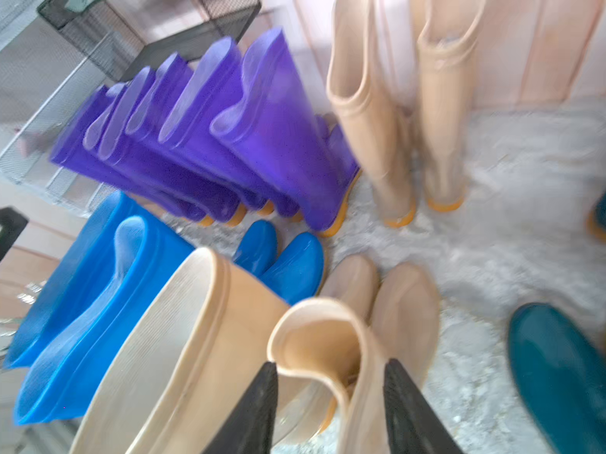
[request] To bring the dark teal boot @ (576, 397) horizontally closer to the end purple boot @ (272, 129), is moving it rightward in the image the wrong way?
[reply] Yes
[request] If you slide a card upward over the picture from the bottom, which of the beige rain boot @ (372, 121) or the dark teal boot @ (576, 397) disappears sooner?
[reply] The dark teal boot
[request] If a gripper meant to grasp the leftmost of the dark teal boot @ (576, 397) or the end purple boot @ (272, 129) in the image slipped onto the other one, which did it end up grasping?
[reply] The dark teal boot
